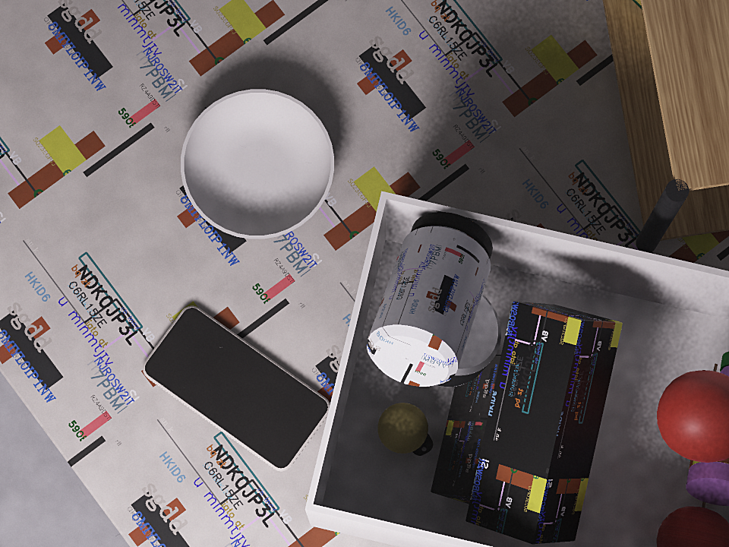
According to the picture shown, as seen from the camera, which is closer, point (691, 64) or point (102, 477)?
point (691, 64)

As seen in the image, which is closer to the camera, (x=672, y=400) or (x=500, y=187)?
(x=672, y=400)

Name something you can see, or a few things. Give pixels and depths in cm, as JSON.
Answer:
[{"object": "ball", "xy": [402, 428], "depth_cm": 195.1}, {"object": "phone", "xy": [236, 388], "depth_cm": 199.7}]

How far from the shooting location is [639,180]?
202.9 centimetres

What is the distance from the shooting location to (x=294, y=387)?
199.7 centimetres

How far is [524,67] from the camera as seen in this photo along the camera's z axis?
2.056 meters

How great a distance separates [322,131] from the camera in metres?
2.014

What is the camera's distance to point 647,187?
2.027m

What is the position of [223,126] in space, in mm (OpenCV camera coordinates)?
(-123, -128, 2035)

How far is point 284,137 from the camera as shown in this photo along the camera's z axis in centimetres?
204.1

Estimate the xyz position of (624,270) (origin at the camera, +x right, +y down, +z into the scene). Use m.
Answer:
(0.213, -0.002, 1.916)

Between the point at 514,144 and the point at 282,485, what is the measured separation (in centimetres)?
35.9

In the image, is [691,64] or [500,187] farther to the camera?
[500,187]

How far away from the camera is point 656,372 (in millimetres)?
2004

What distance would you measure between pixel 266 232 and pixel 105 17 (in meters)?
0.246

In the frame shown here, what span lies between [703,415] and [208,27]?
56.4 centimetres

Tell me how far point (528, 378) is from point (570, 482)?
0.300 ft

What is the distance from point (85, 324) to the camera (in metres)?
2.016
